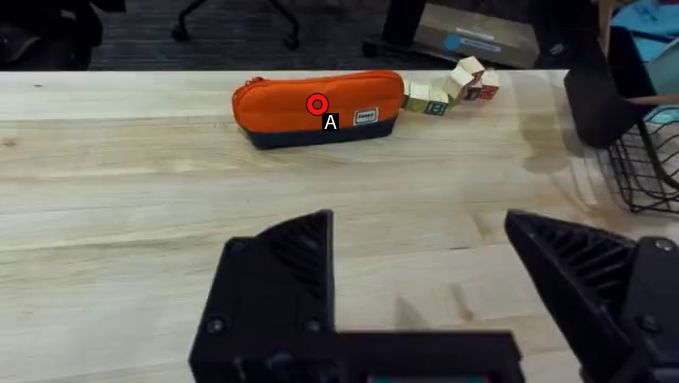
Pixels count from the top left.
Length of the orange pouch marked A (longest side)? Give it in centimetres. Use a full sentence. The longest side of the orange pouch marked A is approximately 23.1 centimeters.
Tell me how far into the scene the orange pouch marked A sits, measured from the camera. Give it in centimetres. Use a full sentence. Relative to the camera, the orange pouch marked A sits at a depth of 49.4 centimeters.
